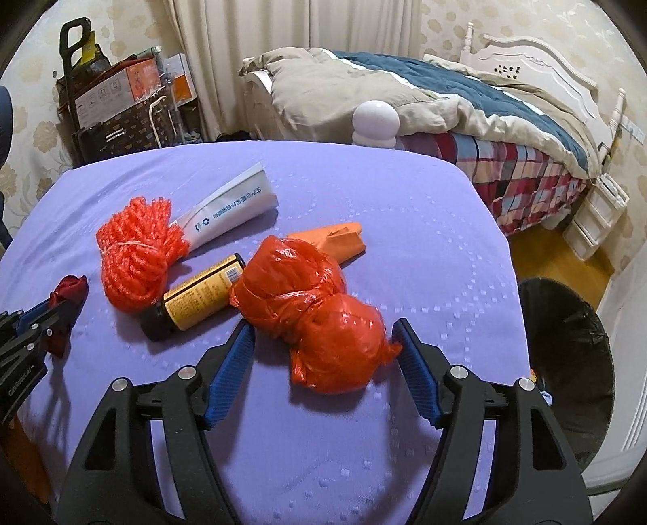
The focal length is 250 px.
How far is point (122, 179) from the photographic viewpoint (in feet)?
0.796

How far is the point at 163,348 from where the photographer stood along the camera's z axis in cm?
11.5

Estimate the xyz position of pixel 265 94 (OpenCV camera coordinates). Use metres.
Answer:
(-0.177, -0.495, 0.611)

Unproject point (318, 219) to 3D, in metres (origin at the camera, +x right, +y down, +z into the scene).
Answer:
(-0.005, -0.030, 0.181)

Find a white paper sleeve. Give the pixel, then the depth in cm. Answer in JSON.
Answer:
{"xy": [231, 208], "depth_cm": 15.8}

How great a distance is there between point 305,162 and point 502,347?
230 mm

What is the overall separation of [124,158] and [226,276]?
0.375 metres

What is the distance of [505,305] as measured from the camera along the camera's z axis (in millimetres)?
130

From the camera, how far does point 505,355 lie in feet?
0.357

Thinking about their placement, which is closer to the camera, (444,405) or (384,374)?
(444,405)

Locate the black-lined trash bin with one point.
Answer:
(566, 355)

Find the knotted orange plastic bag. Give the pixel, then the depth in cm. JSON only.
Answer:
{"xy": [311, 315], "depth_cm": 9.8}

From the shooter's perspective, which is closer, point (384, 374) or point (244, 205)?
point (384, 374)

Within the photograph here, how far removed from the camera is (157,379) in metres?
0.103

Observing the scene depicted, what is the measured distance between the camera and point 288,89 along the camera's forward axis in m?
0.422

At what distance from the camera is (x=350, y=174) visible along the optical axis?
0.726ft

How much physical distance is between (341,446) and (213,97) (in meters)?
1.974

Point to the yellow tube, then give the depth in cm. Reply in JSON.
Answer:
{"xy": [198, 293], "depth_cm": 11.6}

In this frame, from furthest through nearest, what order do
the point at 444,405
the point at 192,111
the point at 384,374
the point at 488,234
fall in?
the point at 192,111 > the point at 488,234 > the point at 384,374 > the point at 444,405

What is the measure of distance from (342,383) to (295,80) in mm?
563

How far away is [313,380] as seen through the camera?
9.2 cm
